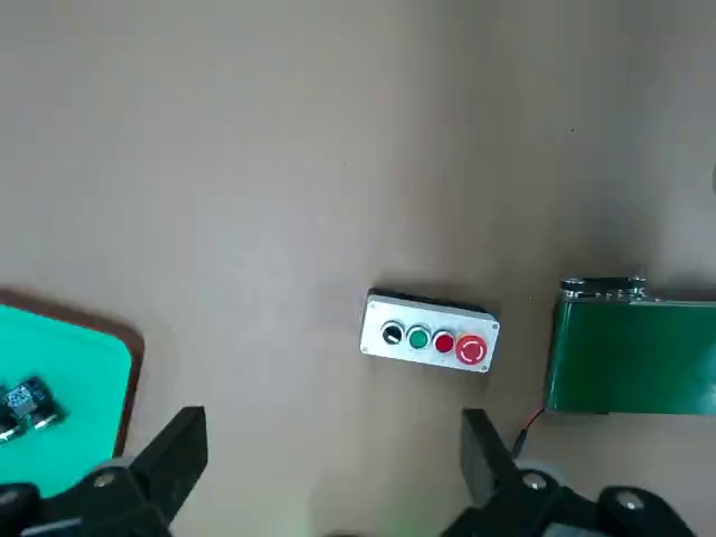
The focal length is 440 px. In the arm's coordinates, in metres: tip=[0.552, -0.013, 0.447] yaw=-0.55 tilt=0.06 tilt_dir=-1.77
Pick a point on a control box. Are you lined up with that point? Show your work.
Control box: pixel (431, 333)
Going straight down, the gripper lands at: (352, 251)
Offset right in the image: about 0.101 m
Offset up in the image: about -0.098 m
Image right, in the arm's axes = (cos(yaw), sin(yaw)) = (cos(-0.55), sin(-0.55)) = (0.853, -0.523)
Image up, in the arm's axes = (-sin(yaw), cos(yaw)) = (0.523, 0.853)
Move = offset right * image right + offset up * image up = 0.101 * (0.853, -0.523) + (-0.098) * (0.523, 0.853) = (0.035, -0.136) m
Goal = tip + move = (0.552, -0.013) + (0.035, -0.136) = (0.587, -0.149) m
Length of the move = sqrt(0.035^2 + (-0.136)^2) = 0.140 m
Lined up (within 0.02 m)? 0.140 >= 0.02, so no
